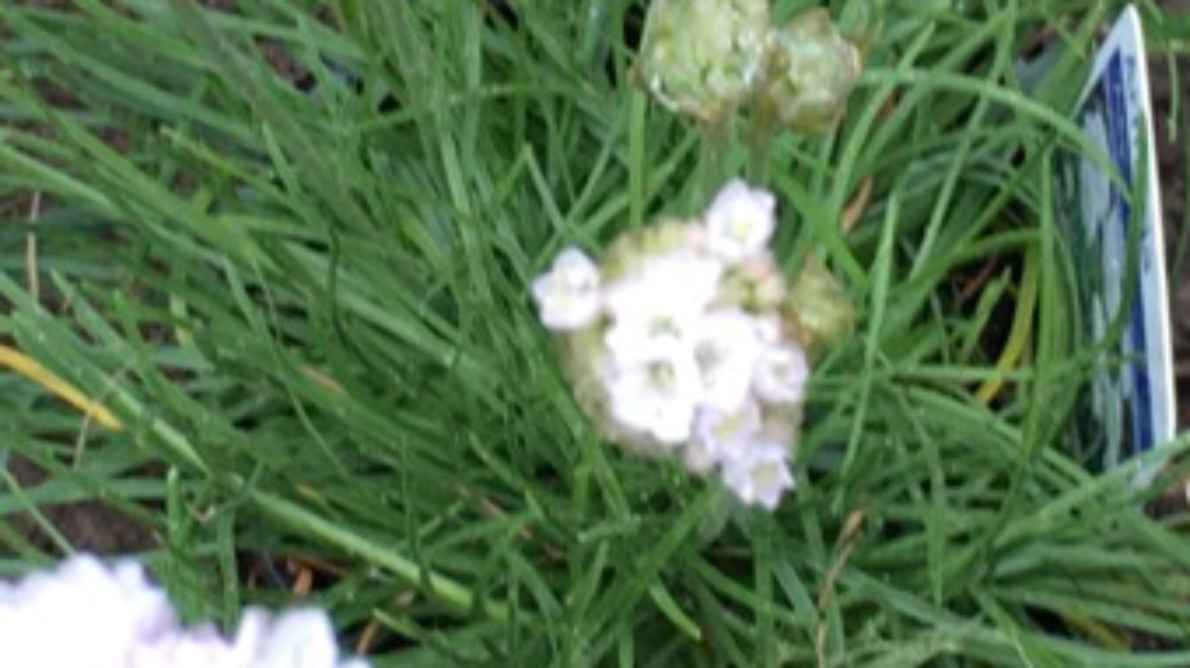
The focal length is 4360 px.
Question: How far back from the lens is the thrift plant at (474,347)?
(a) 28.1cm
(b) 57.4cm
Answer: b

Question: Measure the blue plant tag at (1121,257) to the thrift plant at (474,347), straight line.
(a) 8.7cm
(b) 5.0cm
Answer: a

Question: How far is the blue plant tag from where the picture was taken?
(a) 57.8cm
(b) 123.6cm
(c) 564.7cm
(d) 264.1cm
Answer: a

